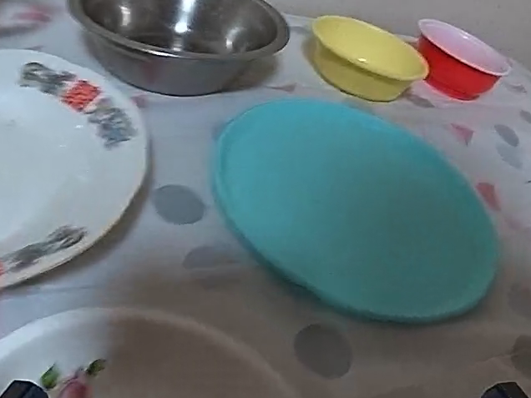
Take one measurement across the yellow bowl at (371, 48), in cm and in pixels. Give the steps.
Actual size ~ 9.4 cm
Opposite edges: (314, 38), (413, 82)
Size in pixels = sqrt((413 - 314)**2 + (82 - 38)**2) = 108 px
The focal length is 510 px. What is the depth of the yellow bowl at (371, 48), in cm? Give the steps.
Depth = focal length * actual size / size in pixels = 510 * 9.4 / 108 = 44.4 cm
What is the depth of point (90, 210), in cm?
24.6
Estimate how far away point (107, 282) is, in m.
0.227
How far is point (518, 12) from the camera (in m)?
0.737
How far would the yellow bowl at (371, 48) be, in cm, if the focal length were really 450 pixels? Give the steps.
Depth = focal length * actual size / size in pixels = 450 * 9.4 / 108 = 39.2 cm
